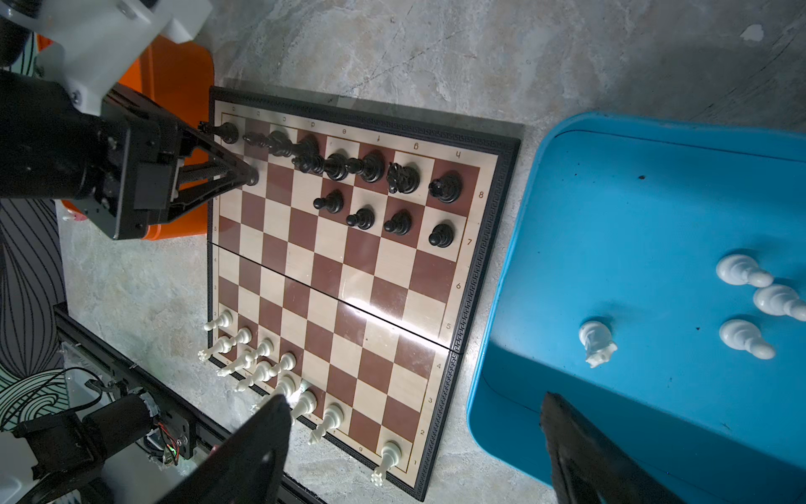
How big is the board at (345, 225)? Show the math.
Physical size ≈ 28.3 cm
Edge pixels: (310, 426), (365, 114)
Size in the image = √((365 − 310)² + (426 − 114)²) = 317 px
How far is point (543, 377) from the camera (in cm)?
20.5
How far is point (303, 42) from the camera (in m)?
0.241
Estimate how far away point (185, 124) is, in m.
0.178
